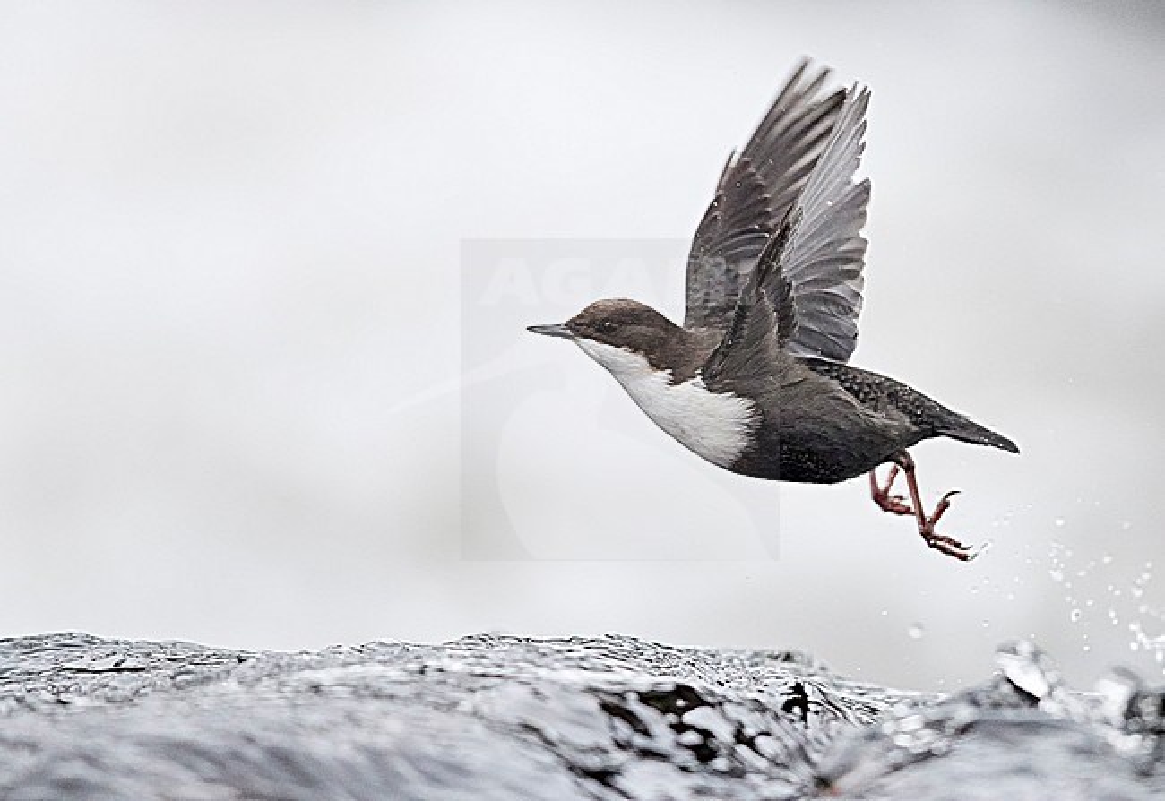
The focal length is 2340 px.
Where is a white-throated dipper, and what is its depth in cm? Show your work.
Pixel: (780, 323)
Edge pixels: (794, 72), (805, 481)
Apparent size = sqrt((805 - 794)^2 + (481 - 72)^2) = 409 px
Actual size: about 14.2 cm
Depth = focal length * actual size / apparent size = 2340 * 14.2 / 409 = 81.2 cm
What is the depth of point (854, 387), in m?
0.81
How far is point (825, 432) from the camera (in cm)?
79.1
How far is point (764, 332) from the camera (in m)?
0.77
